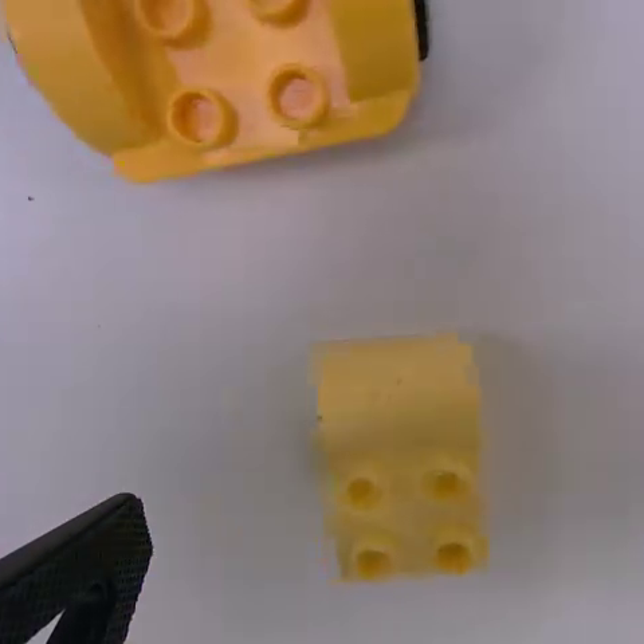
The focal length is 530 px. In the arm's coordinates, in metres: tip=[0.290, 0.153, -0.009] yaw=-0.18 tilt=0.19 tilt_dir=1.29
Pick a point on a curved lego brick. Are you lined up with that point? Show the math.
Curved lego brick: pixel (400, 383)
Spot straight below the gripper: (397, 493)
Gap right in the image ≈ 0.001 m
Gap up in the image ≈ 0.023 m
Image right, in the arm's axes = (cos(yaw), sin(yaw)) = (cos(-0.18), sin(-0.18)) = (0.984, -0.179)
Image up, in the arm's axes = (-sin(yaw), cos(yaw)) = (0.179, 0.984)
Move = gap right * image right + gap up * image up = 0.001 * (0.984, -0.179) + 0.023 * (0.179, 0.984) = (0.005, 0.022) m
Target = tip + move = (0.290, 0.153) + (0.005, 0.022) = (0.295, 0.175) m
Length of the move = sqrt(0.005^2 + 0.022^2) = 0.023 m
Lined up (within 0.02 m)? 0.023 >= 0.02, so no
